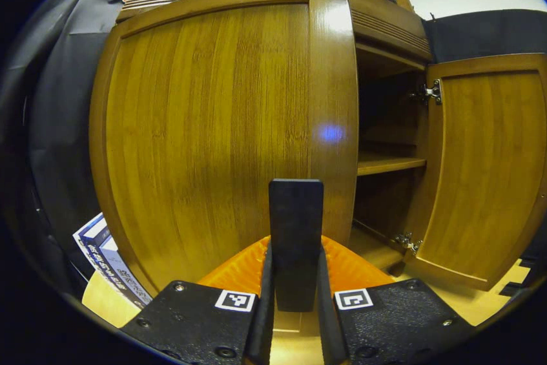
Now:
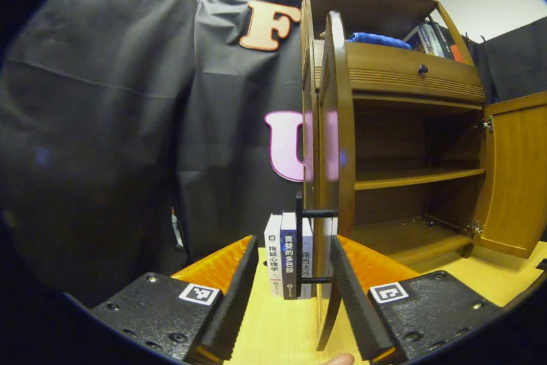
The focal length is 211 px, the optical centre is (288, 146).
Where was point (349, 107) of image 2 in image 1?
moved
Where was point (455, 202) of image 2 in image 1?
[377, 204]
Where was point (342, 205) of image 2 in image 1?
moved
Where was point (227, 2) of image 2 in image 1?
out of view
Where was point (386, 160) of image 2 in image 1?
hidden
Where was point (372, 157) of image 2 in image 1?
hidden
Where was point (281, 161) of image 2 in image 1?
hidden
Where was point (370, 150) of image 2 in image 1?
hidden
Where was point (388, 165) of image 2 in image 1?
hidden
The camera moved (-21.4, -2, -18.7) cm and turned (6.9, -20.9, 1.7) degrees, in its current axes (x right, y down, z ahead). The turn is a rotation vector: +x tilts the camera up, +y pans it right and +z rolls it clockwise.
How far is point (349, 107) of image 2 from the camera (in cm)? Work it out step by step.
Same point in image 1: it moved, so can't triangulate
Depth ≈ 16.1 cm
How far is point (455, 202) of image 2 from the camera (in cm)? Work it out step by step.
Same point in image 1: (377, 204)
Lens distortion: too large to triangulate
Depth ≈ 55.9 cm
